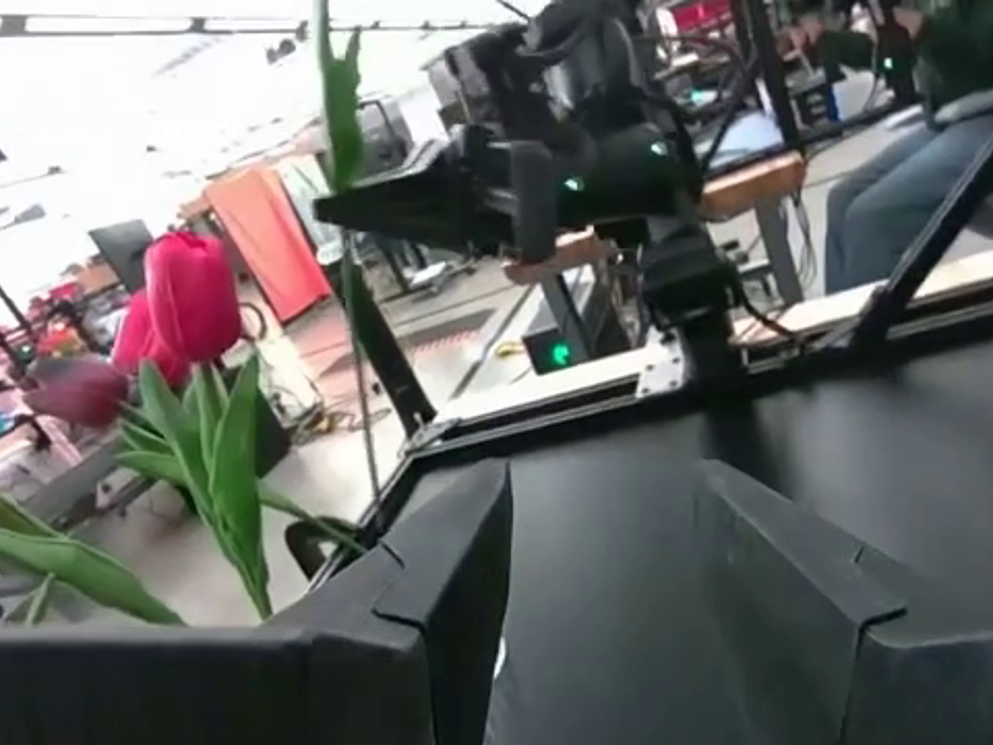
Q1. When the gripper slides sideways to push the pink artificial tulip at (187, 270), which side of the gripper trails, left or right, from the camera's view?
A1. right

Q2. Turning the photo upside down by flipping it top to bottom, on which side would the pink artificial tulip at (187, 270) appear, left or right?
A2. left

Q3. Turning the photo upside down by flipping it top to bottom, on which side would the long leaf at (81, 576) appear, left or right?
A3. left

